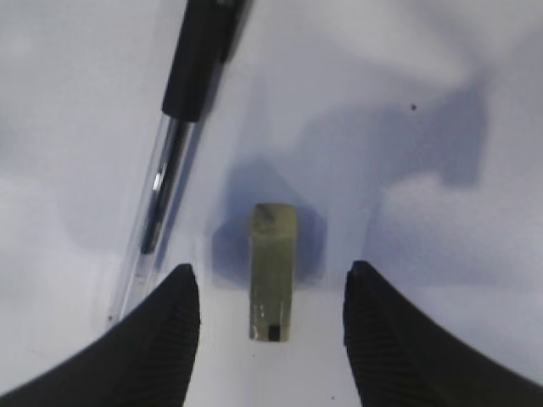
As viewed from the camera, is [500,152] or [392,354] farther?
[500,152]

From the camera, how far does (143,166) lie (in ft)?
0.394

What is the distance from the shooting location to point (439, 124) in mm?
115

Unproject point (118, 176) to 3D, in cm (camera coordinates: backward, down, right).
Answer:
(-12.2, -0.3, -4.5)

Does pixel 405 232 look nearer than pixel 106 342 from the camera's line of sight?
No

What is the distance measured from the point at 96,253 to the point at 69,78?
0.053 metres

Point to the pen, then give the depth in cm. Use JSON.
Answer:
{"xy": [174, 153], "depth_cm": 11.7}

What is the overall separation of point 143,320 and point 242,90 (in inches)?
2.48

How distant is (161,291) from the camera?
98 mm

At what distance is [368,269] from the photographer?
0.110 m

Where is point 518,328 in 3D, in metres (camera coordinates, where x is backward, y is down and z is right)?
(-0.137, 0.046, 0.080)

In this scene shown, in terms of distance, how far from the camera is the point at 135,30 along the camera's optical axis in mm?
108

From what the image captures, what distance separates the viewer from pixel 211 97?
0.114m

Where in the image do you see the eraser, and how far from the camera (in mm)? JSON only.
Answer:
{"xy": [271, 270], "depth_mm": 108}

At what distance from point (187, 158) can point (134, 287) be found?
0.047 metres

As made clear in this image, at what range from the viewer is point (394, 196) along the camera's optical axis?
122 millimetres

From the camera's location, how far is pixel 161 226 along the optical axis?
12.6 centimetres

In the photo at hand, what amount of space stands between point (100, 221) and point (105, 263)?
0.047 ft

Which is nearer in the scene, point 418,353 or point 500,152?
point 418,353
